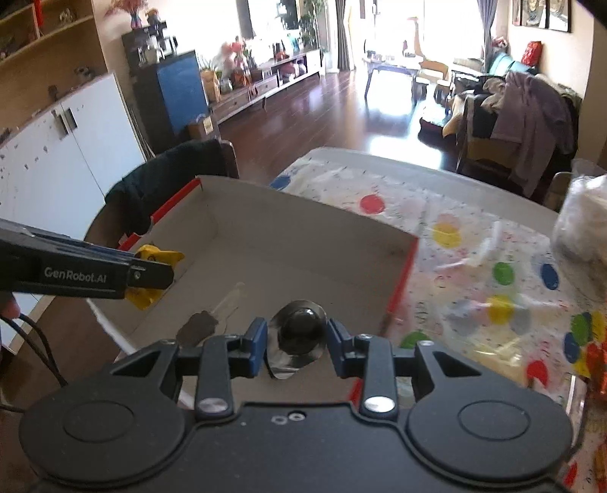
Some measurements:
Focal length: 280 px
Query: In terms of distance to the camera, which is greater: the spot at pixel (183,106) or the spot at pixel (220,270)?
Result: The spot at pixel (183,106)
Query: In terms of distance to the camera, which is greater: the spot at pixel (375,123) or the spot at pixel (376,91)?
Result: The spot at pixel (376,91)
Query: In terms of distance to the camera, which is greater: the spot at pixel (343,113) or the spot at pixel (491,115)?
Result: The spot at pixel (343,113)
